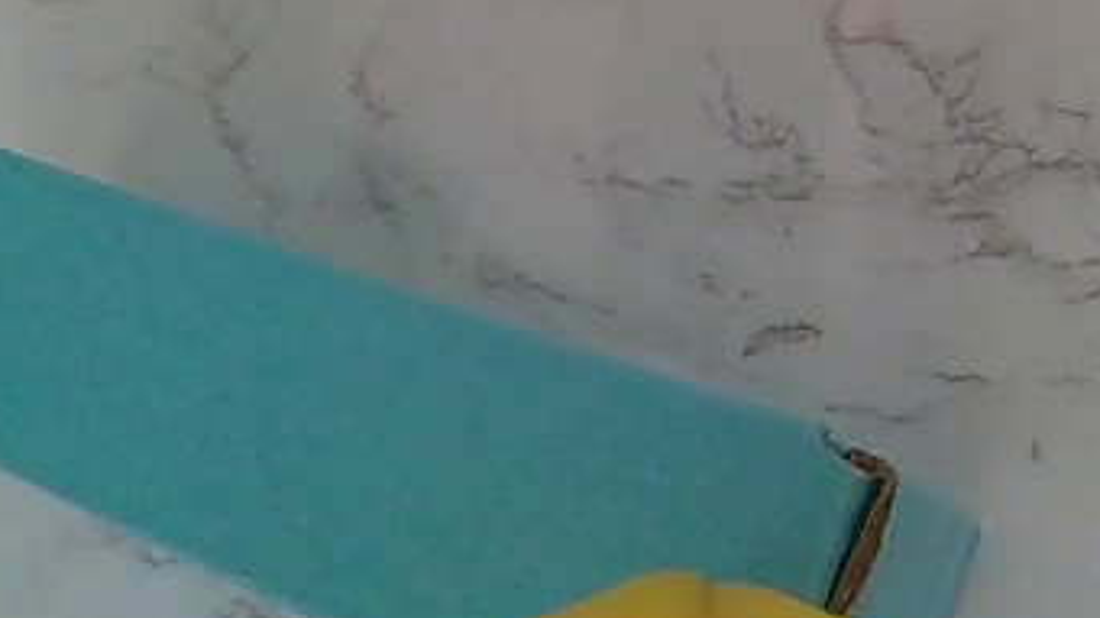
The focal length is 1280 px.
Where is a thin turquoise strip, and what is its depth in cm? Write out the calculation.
Pixel: (431, 474)
Edge pixels: (166, 544), (267, 247)
Size in pixels = sqrt((267 - 166)^2 + (544 - 247)^2) = 314 px
Real size: about 3.6 cm
Depth = focal length * real size / size in pixels = 1280 * 3.6 / 314 = 14.7 cm
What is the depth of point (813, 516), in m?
0.126
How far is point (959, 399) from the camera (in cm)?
22.1
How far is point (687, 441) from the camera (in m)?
0.133
